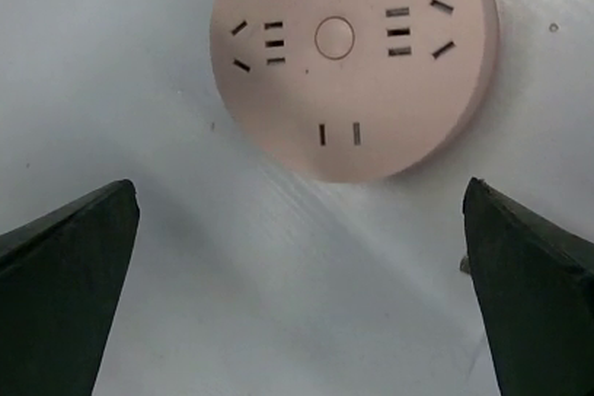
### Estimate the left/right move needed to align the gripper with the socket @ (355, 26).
1.8 cm right

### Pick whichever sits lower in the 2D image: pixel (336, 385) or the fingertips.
pixel (336, 385)

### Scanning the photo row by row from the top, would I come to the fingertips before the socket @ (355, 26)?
no

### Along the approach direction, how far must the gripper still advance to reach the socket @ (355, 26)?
6.6 cm

